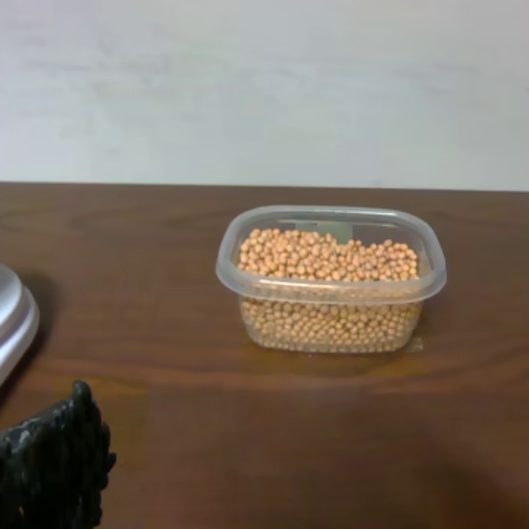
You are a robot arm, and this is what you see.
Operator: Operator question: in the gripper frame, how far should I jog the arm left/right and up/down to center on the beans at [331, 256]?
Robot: It's 0.1 centimetres to the left and 8.4 centimetres down.
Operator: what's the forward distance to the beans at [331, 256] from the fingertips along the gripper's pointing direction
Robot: Around 27.8 centimetres to go.
